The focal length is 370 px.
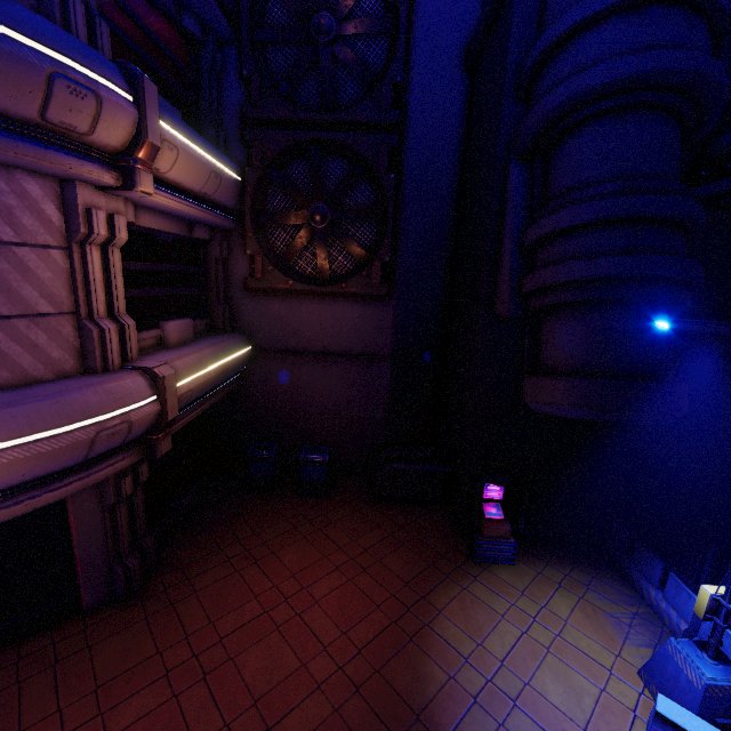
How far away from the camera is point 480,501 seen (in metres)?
8.78

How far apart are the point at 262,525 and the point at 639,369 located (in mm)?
9062

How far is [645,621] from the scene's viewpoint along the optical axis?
738cm

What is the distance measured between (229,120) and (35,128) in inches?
261

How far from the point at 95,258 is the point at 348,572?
7898mm

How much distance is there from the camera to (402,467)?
1055 cm

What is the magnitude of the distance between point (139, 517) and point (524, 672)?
25.7ft

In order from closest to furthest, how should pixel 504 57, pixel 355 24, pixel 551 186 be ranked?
pixel 551 186, pixel 504 57, pixel 355 24

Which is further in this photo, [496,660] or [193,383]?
[193,383]

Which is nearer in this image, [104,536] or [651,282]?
[651,282]

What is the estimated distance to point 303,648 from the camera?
650cm

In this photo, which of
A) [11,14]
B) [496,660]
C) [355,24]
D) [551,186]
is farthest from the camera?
[355,24]

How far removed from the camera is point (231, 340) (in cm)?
1024

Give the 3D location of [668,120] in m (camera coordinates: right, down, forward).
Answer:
(5.20, -4.20, 6.26)

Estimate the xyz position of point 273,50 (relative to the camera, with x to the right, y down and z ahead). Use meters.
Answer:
(-2.34, -8.02, 9.31)

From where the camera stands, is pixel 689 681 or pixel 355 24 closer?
pixel 689 681

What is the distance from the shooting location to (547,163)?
24.6 ft

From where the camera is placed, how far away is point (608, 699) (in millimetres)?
5938

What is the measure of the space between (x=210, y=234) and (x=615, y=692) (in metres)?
13.1

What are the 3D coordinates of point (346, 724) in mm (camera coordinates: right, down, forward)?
(-279, 5325, 5418)

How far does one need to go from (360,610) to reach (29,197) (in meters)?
8.89

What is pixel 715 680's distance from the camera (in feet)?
17.4

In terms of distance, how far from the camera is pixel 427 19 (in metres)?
9.77
